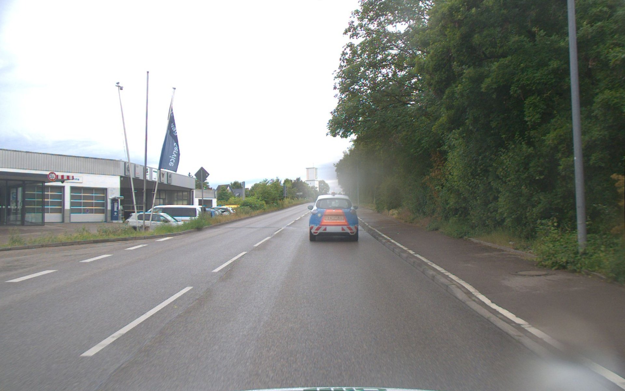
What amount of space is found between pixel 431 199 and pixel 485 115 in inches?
392

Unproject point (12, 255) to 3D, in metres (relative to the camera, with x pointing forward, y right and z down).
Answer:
(15.00, -8.72, 1.72)

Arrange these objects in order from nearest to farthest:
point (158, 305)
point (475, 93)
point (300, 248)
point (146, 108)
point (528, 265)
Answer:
point (158, 305) → point (528, 265) → point (475, 93) → point (300, 248) → point (146, 108)

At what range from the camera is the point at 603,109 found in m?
9.79

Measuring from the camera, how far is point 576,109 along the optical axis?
11.4 meters

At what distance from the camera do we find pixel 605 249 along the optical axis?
943cm

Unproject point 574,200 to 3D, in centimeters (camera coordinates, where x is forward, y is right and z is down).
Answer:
(1178, 576, 17)

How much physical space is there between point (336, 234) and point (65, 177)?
2713 cm

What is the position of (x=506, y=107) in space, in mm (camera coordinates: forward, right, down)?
(13916, 5004, -2137)

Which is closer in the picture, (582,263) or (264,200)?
(582,263)

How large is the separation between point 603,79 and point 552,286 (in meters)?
4.75

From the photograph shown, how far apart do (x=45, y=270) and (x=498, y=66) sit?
1069 centimetres

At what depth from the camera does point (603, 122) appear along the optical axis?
10378 mm

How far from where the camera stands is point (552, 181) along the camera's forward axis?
1319 centimetres

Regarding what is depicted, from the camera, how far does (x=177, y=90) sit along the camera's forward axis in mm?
26570

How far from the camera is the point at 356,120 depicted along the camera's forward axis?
81.2 ft

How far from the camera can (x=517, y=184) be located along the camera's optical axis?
13036 millimetres

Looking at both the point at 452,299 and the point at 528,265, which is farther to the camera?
the point at 528,265

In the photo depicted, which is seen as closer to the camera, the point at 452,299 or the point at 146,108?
the point at 452,299

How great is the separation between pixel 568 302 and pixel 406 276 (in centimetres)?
340

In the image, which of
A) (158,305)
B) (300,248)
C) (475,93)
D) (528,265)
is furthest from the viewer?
(300,248)

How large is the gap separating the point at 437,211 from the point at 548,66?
9.91 metres

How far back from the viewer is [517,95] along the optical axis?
1385 cm
